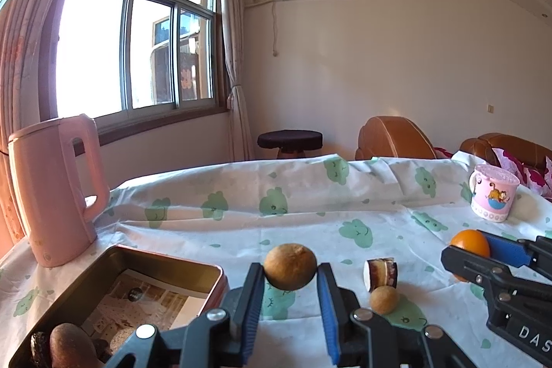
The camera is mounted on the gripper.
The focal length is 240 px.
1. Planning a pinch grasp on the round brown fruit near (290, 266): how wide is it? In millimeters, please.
26 millimeters
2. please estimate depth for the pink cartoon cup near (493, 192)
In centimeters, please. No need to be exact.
30 centimeters
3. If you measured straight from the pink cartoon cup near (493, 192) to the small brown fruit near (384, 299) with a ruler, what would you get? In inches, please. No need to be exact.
12 inches
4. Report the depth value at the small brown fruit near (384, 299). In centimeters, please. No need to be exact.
18 centimeters
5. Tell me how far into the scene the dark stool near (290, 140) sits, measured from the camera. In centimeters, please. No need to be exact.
192 centimeters
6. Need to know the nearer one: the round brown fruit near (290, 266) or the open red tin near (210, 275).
the round brown fruit
